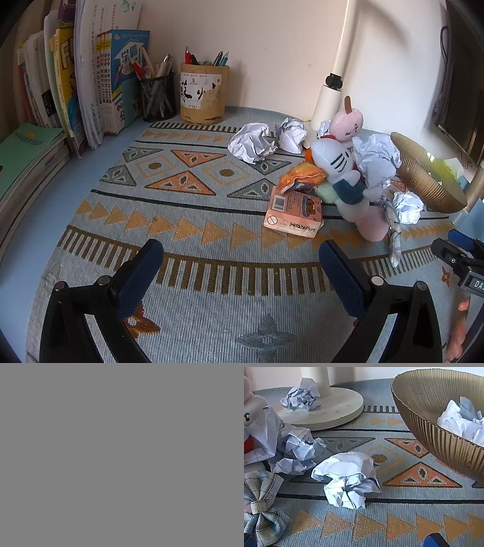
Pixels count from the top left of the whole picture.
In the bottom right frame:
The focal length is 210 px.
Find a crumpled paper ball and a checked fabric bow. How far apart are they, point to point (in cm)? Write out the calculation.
Crumpled paper ball: pixel (347, 479), depth ≈ 17.1 cm
Checked fabric bow: pixel (250, 504), depth ≈ 16.9 cm
Difference in the image plane ≈ 8.6 cm
Depth difference = 17.1 - 16.9 = 0.2 cm
Distance = √(difference in the image plane² + depth difference²) = √(8.6² + 0.2²) = 8.6 cm
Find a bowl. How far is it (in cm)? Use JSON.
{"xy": [483, 460], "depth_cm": 13.6}
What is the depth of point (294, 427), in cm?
22.3
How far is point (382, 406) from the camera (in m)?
0.353
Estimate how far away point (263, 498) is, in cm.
17.2
